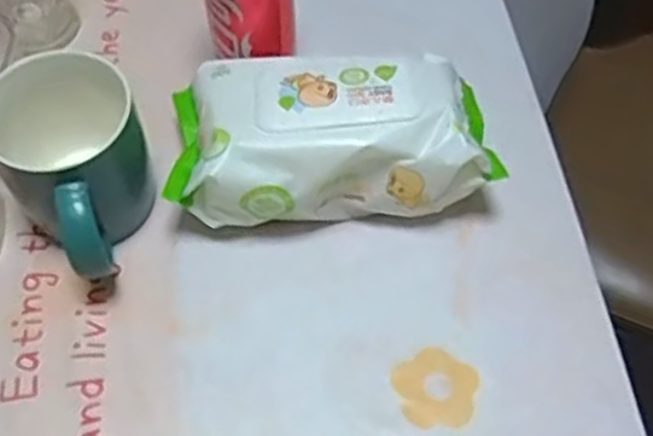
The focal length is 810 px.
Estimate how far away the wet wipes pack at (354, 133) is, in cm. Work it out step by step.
Edge pixels: (164, 183), (506, 170)
Physical size ≈ 20.6 cm
Size in pixels = √((506 - 164)² + (183 - 170)²) = 342 px
Depth = focal length · physical size / size in pixels = 810 · 20.6 / 342 = 48.8 cm
